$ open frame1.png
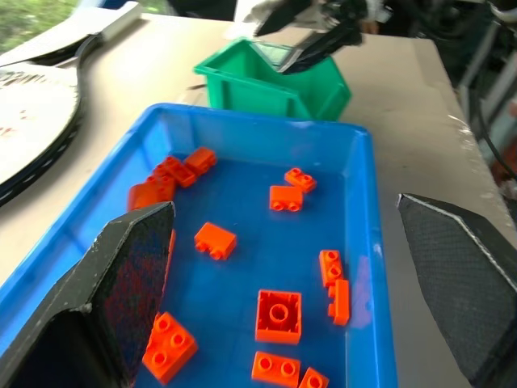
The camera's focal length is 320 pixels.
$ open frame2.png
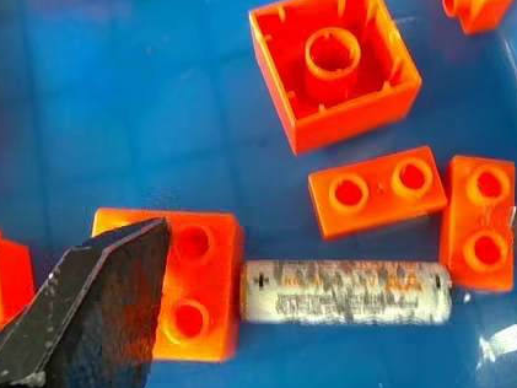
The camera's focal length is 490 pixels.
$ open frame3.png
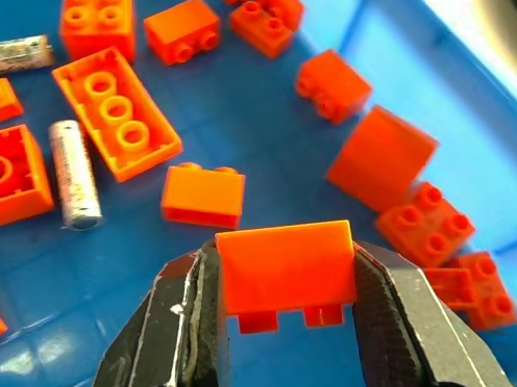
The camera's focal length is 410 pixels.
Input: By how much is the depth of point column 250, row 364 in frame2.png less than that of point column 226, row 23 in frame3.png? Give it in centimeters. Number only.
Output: 10.3
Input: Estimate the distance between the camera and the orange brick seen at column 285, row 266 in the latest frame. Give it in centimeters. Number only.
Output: 9.1
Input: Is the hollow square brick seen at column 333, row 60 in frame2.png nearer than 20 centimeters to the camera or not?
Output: Yes
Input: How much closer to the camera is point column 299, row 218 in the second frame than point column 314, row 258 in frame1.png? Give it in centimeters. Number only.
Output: 14.8
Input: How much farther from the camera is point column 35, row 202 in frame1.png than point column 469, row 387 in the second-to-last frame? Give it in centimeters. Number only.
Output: 20.9
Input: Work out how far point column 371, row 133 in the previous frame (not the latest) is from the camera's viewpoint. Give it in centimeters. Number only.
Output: 12.5
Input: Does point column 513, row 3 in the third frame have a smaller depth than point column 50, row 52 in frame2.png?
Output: No
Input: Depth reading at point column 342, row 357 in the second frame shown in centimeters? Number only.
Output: 11.2
